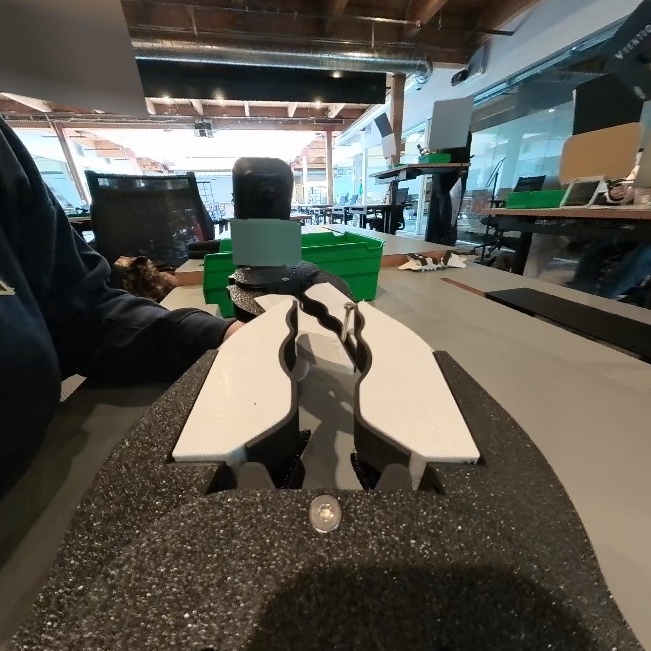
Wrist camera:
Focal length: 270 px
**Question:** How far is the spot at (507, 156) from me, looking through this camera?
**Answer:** Depth: 442.4 cm.

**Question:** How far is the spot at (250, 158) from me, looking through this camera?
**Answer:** Depth: 19.5 cm.

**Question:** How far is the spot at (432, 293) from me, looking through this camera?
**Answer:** Depth: 51.8 cm.

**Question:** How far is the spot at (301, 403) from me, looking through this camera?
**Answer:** Depth: 25.0 cm.

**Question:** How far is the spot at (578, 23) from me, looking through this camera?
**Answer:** Depth: 315.9 cm.

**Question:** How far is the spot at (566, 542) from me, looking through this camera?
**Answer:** Depth: 4.8 cm.

